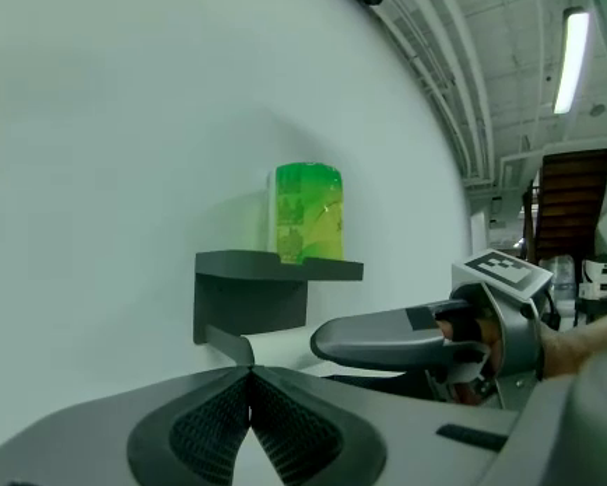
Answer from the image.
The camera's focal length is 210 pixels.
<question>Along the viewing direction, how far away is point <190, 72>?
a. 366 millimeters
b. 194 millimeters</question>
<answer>b.</answer>
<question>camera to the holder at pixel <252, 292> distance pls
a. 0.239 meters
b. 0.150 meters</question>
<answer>a.</answer>
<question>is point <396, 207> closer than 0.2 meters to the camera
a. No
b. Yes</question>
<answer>a.</answer>
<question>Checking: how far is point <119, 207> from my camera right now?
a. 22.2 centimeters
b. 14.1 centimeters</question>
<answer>b.</answer>
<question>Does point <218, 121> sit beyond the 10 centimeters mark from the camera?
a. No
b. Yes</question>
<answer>b.</answer>
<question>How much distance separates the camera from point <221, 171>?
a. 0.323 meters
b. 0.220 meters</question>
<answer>b.</answer>
